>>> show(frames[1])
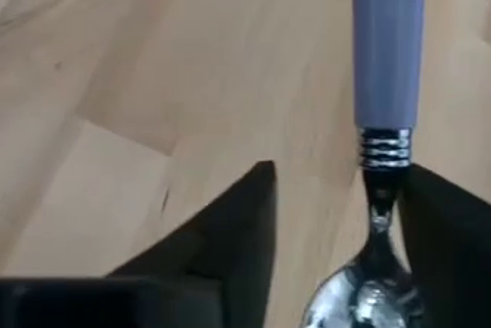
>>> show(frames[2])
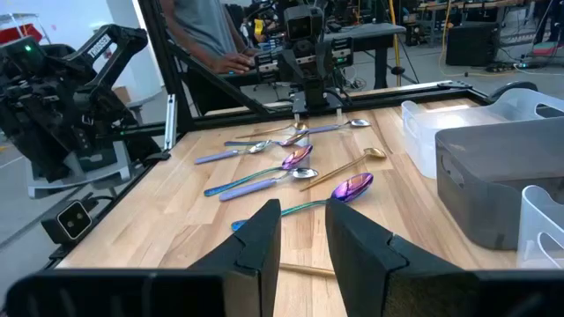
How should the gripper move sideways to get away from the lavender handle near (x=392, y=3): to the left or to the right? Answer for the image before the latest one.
Left
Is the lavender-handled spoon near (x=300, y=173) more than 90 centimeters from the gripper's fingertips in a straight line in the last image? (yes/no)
No
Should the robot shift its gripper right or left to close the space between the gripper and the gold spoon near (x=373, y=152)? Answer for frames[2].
Right
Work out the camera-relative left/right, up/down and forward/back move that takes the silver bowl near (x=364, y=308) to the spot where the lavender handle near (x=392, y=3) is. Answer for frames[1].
Right by 0 centimeters; up by 7 centimeters; back by 1 centimeter
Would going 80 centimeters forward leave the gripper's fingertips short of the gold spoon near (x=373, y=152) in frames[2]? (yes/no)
No
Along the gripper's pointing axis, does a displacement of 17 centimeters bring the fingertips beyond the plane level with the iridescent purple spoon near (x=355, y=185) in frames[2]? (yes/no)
No
